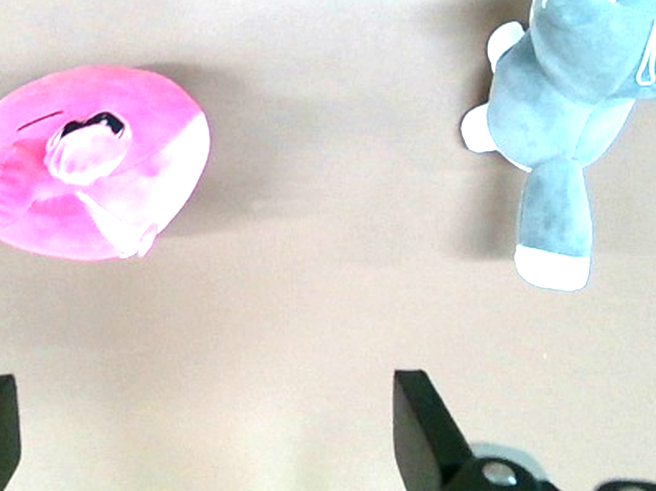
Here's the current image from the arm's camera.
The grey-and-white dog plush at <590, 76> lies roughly 0.365 m from the fingertips.
